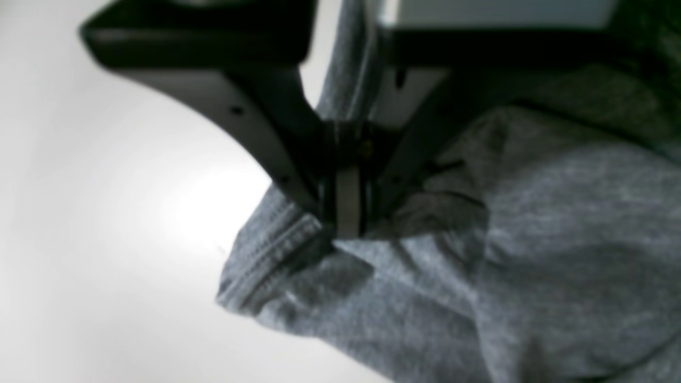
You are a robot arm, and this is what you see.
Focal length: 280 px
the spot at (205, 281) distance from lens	18 cm
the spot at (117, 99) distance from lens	21 cm
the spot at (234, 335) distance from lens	17 cm
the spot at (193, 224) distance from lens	18 cm
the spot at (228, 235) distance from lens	18 cm
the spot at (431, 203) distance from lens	12 cm
